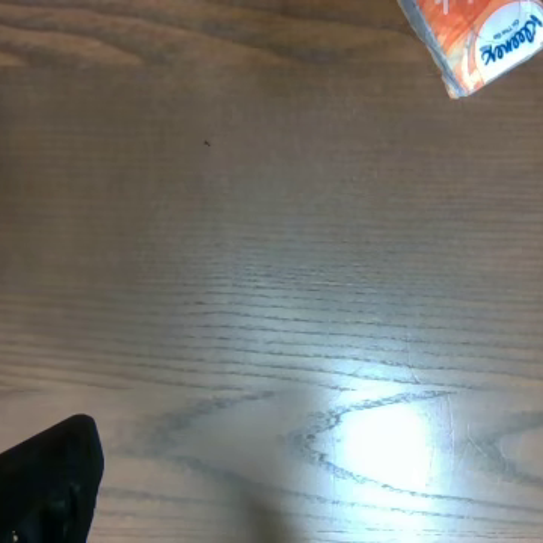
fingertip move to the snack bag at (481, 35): right 6.4 centimetres, up 7.2 centimetres, forward 16.0 centimetres
